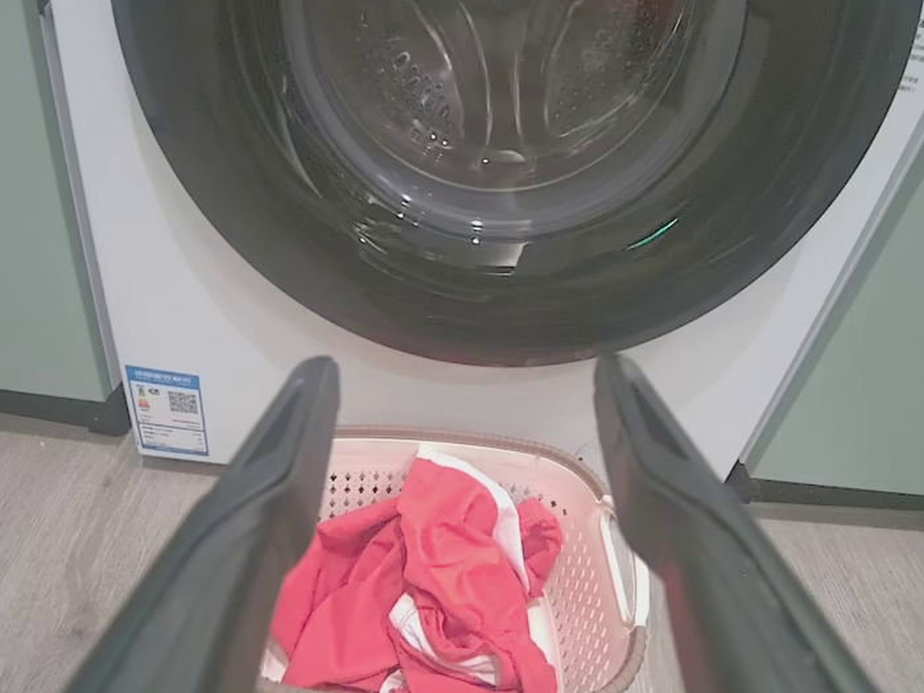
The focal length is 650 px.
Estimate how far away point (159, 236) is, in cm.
51.6
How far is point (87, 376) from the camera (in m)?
0.623
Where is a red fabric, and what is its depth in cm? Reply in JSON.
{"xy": [412, 547], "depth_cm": 51.2}
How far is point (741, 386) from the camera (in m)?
0.607
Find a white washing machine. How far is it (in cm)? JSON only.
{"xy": [506, 87], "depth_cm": 48.0}
